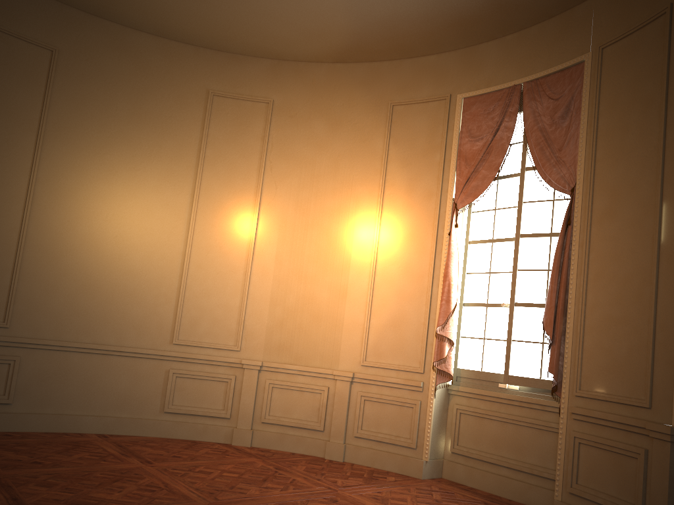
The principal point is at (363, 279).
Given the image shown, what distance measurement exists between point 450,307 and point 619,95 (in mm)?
2235

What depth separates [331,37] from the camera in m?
5.99

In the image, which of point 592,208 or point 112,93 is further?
point 112,93

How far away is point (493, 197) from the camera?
5.69m

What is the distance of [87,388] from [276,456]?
204 centimetres

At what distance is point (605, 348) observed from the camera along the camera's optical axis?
4.24 m

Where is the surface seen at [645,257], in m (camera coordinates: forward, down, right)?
(4.02, -0.15, 1.94)

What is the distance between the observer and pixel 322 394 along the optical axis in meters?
6.03

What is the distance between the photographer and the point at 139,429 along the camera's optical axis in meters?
5.99

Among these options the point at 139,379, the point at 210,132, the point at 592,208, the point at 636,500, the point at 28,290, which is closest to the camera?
the point at 636,500

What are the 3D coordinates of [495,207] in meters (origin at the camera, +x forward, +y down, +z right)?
(5.64, -0.70, 1.27)

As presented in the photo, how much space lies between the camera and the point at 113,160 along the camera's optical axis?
20.0 ft

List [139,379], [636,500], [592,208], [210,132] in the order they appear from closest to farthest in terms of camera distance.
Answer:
[636,500], [592,208], [139,379], [210,132]

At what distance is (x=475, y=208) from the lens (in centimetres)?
583

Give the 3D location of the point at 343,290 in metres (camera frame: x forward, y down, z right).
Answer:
(6.13, 0.11, -0.21)

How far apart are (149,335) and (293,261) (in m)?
1.69

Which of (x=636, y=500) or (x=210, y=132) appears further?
(x=210, y=132)

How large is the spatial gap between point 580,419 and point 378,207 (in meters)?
2.92

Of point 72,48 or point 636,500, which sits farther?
point 72,48

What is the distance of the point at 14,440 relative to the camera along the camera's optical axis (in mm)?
5161

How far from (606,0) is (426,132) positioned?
1.98 meters

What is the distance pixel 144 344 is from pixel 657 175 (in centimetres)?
499

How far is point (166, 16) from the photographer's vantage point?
595cm
